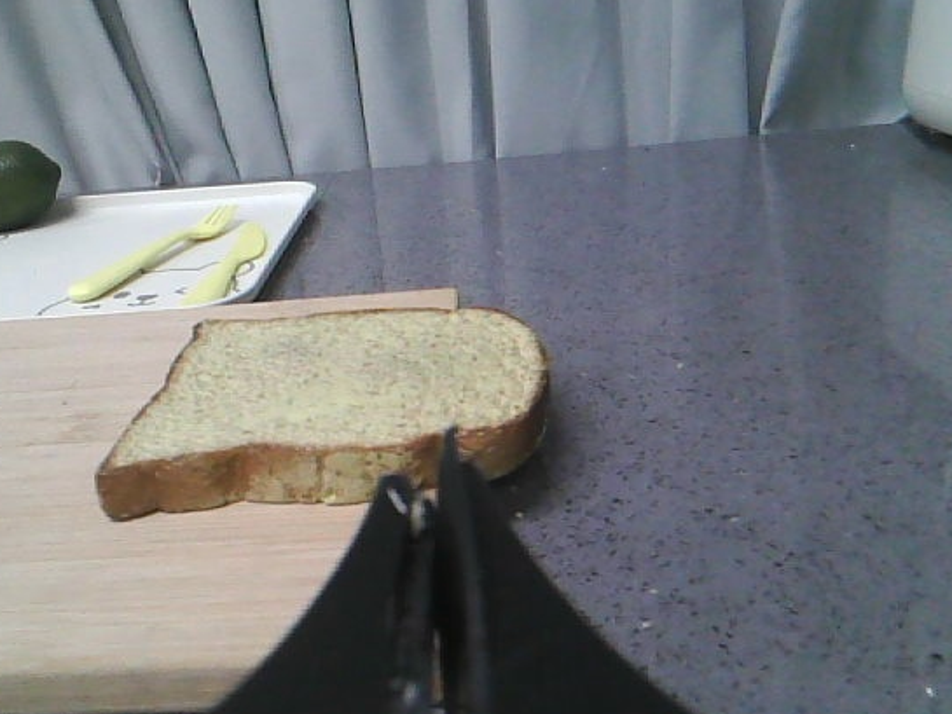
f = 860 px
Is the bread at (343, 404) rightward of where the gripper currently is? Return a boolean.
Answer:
false
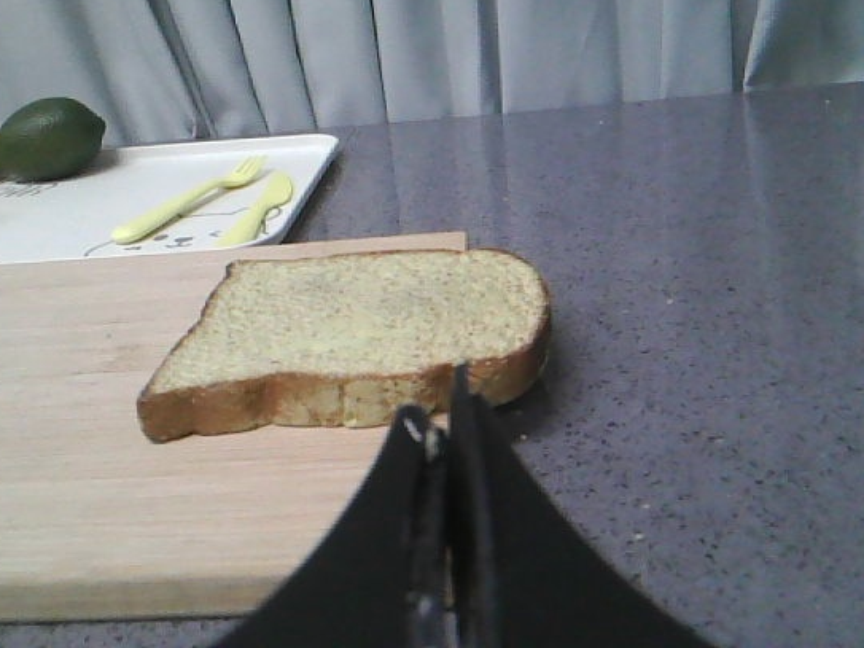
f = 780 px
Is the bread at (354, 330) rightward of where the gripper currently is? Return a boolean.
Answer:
false
